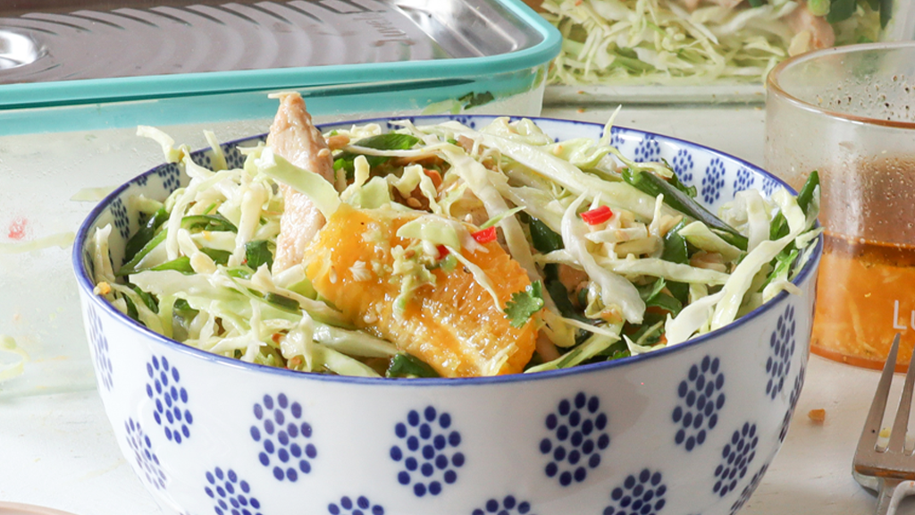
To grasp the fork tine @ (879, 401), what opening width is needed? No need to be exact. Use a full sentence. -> The real width of the fork tine @ (879, 401) is roughly 3 mm.
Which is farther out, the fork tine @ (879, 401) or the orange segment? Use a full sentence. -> As for the fork tine @ (879, 401) and the orange segment, the farther away is the fork tine.
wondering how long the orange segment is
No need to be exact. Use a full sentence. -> Measured along its longest side, the orange segment is about 46 mm.
